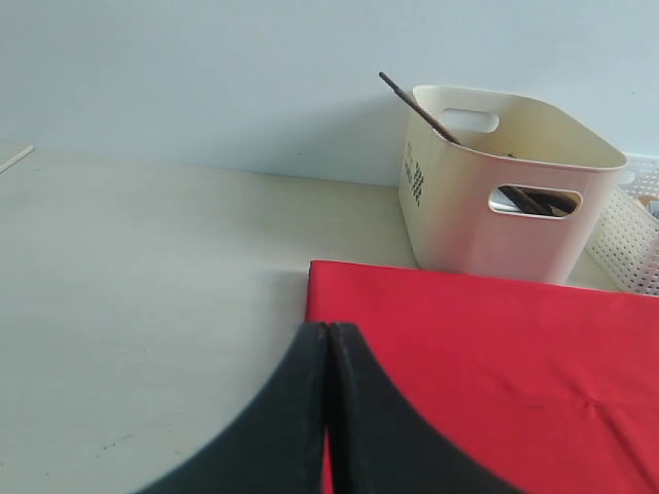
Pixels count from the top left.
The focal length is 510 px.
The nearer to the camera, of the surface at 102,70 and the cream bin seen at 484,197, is the cream bin seen at 484,197.
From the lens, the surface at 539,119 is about 0.637 m away.
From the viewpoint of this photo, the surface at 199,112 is 0.654 m away.
